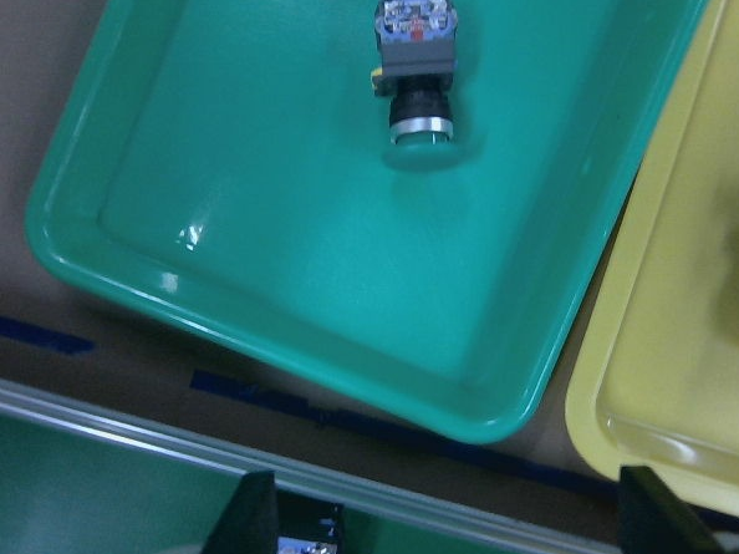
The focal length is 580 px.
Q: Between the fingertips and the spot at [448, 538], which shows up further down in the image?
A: The spot at [448, 538].
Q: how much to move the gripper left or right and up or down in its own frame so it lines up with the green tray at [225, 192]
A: 3.9 inches left and 3.3 inches up.
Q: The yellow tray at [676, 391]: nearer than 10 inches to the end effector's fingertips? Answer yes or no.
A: Yes.
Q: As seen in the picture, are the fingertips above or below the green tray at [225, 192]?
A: Below.
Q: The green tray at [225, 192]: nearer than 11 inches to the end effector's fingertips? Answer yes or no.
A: Yes.
